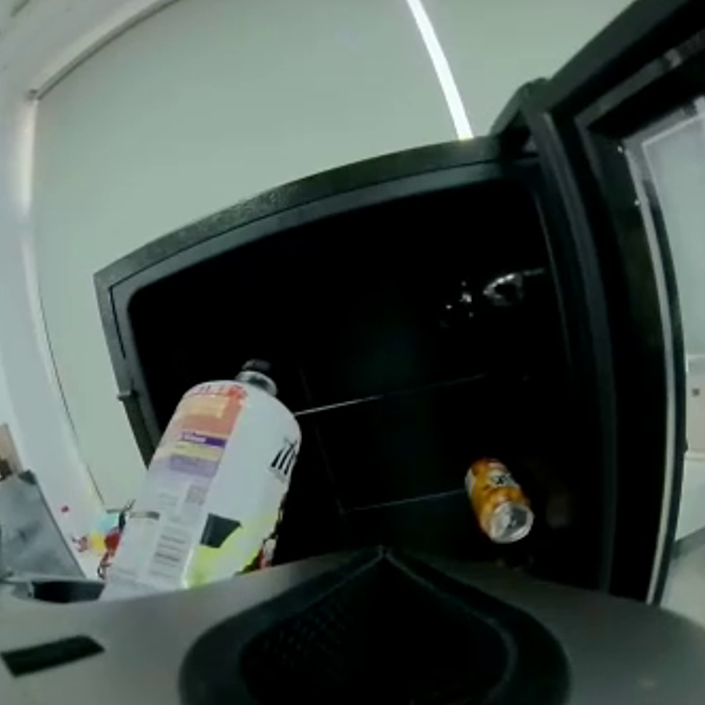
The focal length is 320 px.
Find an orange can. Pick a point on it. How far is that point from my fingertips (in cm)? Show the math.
Where the fingertips would meet: pixel (362, 539), depth ≈ 10.7 cm
Orange can: pixel (497, 500), depth ≈ 33.5 cm
Forward = object depth - fingertip depth = 33.5 - 10.7 = 22.8 cm
Right of the fingertips ≈ 13.6 cm
Down from the fingertips ≈ 7.0 cm
Total distance = sqrt(forward^2 + right^2 + down^2) = sqrt(22.8^2 + 13.6^2 + 7.0^2) = 27.5 cm
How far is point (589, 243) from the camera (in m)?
0.145
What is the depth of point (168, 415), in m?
0.248
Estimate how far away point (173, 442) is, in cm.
15.7
